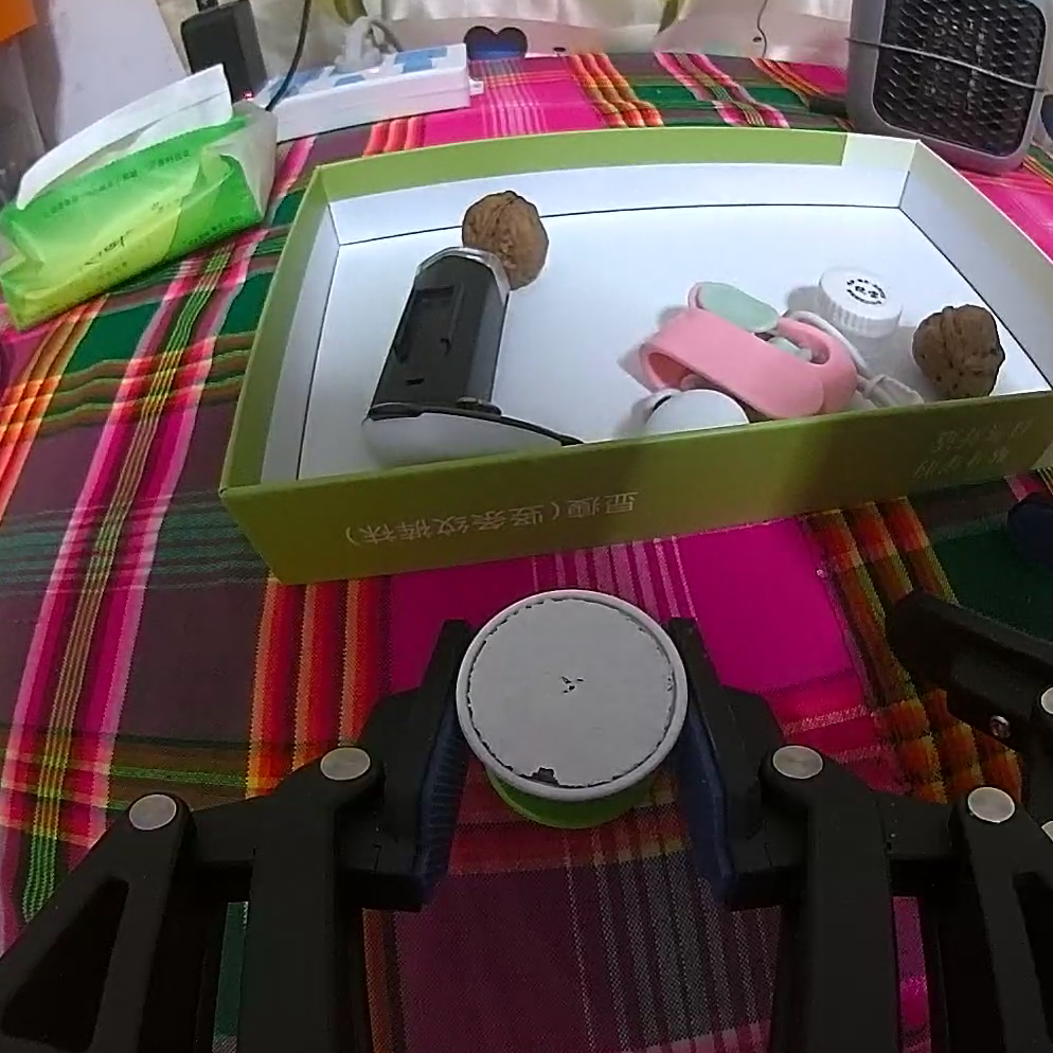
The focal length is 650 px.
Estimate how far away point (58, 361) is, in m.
0.199
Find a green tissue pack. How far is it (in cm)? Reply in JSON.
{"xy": [105, 224], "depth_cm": 21.8}
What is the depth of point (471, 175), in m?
0.216
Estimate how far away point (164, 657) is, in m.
0.127
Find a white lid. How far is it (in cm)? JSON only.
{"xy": [570, 688], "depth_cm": 9.3}
